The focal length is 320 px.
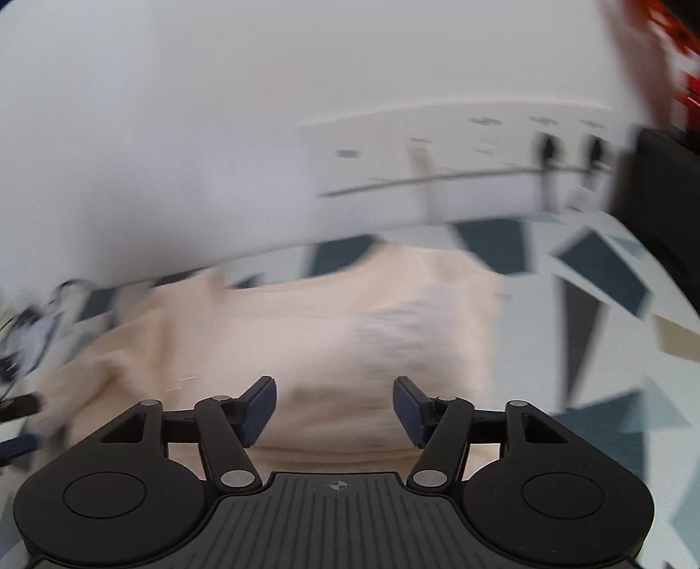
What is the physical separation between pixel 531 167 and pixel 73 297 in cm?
65.5

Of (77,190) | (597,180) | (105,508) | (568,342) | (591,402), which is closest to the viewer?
(105,508)

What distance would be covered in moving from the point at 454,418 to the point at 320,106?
340mm

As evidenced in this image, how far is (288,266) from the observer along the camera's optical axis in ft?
1.169

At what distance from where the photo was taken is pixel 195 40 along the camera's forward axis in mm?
257

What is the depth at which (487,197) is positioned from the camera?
353 mm

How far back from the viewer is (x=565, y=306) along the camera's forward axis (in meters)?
0.264

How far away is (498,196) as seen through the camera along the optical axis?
350 millimetres

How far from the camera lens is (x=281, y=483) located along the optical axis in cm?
5.5

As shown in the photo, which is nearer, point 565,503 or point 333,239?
point 565,503

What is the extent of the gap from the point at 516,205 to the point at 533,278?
11.3 cm

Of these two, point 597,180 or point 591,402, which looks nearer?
point 591,402

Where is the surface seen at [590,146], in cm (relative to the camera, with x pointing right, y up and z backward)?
(32.3, 19.9, -28.1)

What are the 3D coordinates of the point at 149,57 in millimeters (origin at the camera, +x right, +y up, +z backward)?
(-227, 303, -265)

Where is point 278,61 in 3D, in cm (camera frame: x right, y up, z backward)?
(-6.0, 26.2, -27.8)

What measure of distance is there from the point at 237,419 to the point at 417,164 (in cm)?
33.9

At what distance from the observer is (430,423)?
88mm

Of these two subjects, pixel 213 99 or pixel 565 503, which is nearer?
pixel 565 503

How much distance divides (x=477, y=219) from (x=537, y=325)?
174 millimetres

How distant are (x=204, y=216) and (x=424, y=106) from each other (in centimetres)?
31.0

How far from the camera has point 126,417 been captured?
2.85 inches

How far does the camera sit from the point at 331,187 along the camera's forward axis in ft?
1.220

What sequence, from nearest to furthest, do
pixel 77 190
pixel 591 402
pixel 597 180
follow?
pixel 591 402 < pixel 597 180 < pixel 77 190
